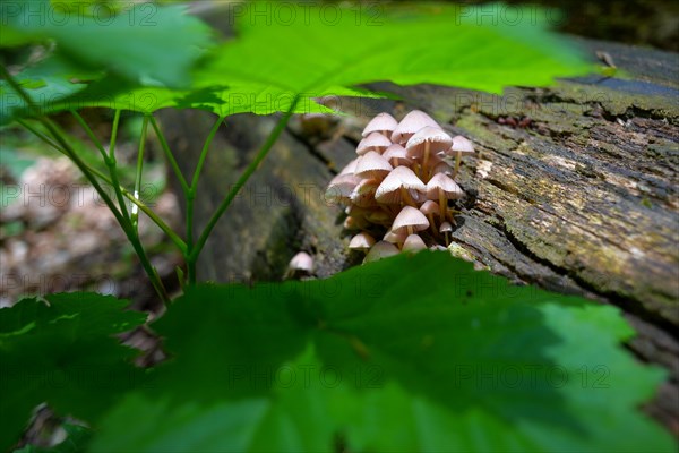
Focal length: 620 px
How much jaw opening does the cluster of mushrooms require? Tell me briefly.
79 millimetres or so.

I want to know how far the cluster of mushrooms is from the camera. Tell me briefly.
Close to 292 millimetres.

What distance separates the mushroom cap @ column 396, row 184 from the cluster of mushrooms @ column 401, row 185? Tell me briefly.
Around 3 millimetres, point to point.

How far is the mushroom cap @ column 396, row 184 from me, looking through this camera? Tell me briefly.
291 millimetres or so.

